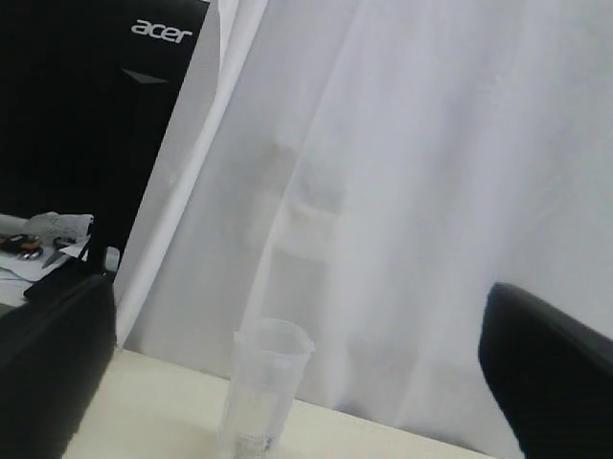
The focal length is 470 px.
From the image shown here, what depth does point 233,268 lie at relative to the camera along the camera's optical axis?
2.163 ft

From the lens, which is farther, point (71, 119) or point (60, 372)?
point (71, 119)

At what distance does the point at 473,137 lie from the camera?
0.619m

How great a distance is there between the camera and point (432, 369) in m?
0.681

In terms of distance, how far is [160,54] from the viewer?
772 mm

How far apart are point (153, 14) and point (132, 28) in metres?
0.041

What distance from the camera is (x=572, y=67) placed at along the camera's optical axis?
605 mm

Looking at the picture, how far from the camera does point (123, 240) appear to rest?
2.555ft

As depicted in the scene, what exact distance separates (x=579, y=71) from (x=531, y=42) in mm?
72

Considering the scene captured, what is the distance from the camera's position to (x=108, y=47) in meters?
0.776

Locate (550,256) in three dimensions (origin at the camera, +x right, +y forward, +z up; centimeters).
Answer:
(33.1, 64.0, -6.5)

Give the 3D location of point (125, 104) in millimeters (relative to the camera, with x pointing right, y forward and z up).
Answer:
(-274, 730, 159)

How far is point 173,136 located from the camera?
0.611 metres

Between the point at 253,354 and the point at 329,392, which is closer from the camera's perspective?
the point at 253,354

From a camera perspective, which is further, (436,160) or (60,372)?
(436,160)

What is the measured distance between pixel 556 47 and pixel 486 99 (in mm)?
107

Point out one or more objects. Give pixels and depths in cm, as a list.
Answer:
- translucent plastic container (265,392): 48.8 cm
- white curtain (413,191): 63.1 cm

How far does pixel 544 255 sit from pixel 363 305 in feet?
0.827
